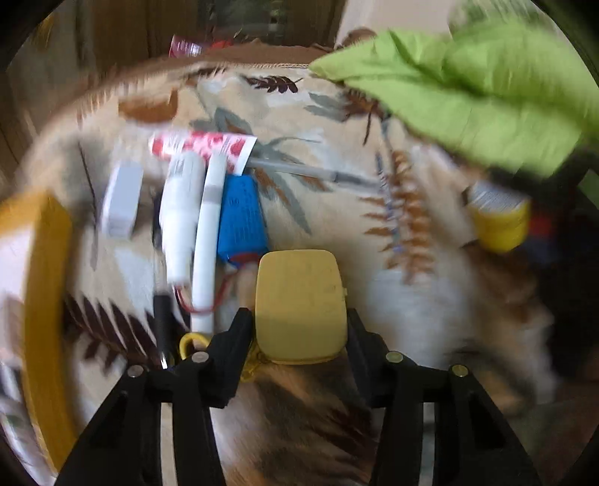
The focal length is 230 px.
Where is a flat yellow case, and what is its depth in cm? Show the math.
Pixel: (300, 303)
Opposite edges: (255, 308), (345, 305)
Span in pixels = √((345 - 255)² + (308 - 305)²) = 90 px
Physical span ≈ 4.3 cm
Distance = focal length × physical span / span in pixels = 230 × 4.3 / 90 = 11.0 cm
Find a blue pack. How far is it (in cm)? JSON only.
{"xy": [242, 221], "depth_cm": 13.5}
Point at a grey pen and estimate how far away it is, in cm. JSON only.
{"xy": [311, 172], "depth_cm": 18.7}
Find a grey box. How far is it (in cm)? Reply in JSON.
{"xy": [122, 202], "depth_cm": 10.6}
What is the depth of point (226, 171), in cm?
15.4
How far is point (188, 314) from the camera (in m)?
0.113
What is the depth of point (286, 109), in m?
0.234
